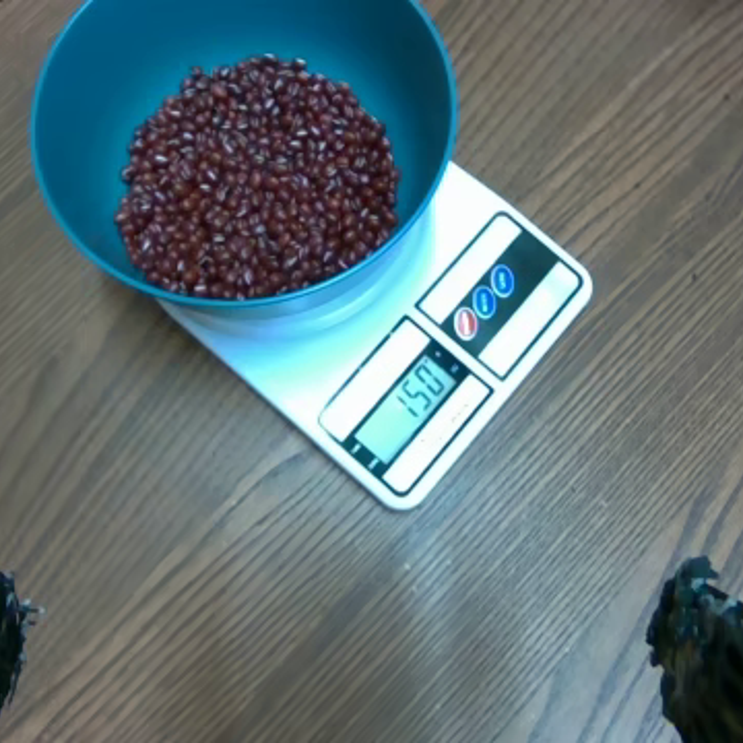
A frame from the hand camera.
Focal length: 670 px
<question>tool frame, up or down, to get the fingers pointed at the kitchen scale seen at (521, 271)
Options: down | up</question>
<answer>down</answer>
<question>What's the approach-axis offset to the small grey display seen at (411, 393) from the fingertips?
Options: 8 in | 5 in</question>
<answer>8 in</answer>
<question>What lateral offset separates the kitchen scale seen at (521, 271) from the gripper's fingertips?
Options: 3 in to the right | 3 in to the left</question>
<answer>3 in to the right</answer>
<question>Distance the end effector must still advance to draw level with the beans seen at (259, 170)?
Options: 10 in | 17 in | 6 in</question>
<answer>10 in</answer>
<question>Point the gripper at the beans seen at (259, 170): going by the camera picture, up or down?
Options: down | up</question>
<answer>up</answer>
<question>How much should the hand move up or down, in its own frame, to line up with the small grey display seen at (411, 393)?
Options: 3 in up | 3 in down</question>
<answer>3 in down</answer>
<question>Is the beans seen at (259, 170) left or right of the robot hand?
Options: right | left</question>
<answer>left</answer>
